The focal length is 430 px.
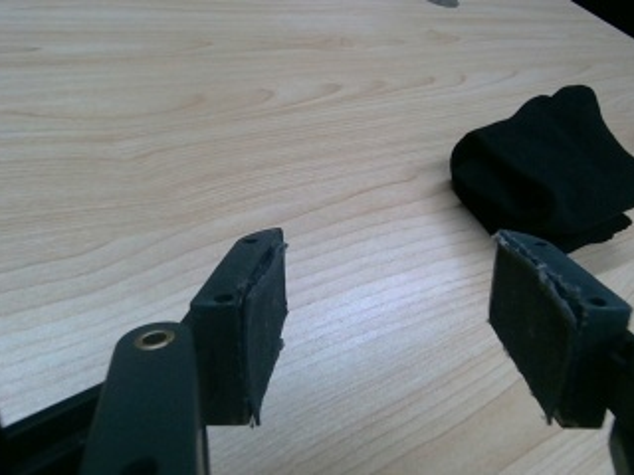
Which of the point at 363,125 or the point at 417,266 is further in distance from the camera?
the point at 363,125

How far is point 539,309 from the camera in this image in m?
0.075

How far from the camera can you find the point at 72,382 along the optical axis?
0.456 ft

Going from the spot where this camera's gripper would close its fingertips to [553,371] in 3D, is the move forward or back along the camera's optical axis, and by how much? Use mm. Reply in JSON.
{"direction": "back", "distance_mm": 41}

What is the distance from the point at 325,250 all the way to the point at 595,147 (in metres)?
0.155

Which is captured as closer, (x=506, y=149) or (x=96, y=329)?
(x=96, y=329)

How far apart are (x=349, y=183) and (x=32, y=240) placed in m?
0.140

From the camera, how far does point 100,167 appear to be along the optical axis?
0.200 meters

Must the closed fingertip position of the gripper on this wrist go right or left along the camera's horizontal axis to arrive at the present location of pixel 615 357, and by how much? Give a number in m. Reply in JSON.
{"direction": "right", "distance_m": 0.028}

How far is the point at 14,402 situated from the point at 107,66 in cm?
19.1

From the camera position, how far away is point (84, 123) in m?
0.216

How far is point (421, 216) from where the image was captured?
21.8cm

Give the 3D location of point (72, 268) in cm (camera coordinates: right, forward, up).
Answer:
(-9.0, 16.5, -1.1)

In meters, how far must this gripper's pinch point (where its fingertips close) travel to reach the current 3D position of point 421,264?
0.091

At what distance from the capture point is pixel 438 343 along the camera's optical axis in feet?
0.559

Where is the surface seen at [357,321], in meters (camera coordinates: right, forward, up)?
(0.017, 0.171, -0.034)

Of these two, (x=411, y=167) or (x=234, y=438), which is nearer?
(x=234, y=438)

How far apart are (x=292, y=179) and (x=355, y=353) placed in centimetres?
9.7

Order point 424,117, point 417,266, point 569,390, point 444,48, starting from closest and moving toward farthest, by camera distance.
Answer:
point 569,390
point 417,266
point 424,117
point 444,48

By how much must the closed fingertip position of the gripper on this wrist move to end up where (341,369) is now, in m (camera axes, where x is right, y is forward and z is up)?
(-0.009, 0.045, -0.042)

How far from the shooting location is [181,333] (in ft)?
0.213

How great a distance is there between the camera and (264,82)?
273 millimetres

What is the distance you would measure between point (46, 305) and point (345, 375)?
0.107 m

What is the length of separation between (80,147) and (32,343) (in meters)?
0.099

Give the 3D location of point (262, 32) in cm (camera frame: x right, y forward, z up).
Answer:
(-3.9, 31.6, 15.0)

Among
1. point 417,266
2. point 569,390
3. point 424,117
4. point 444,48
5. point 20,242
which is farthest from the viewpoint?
point 444,48

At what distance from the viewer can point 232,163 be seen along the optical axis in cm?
21.8
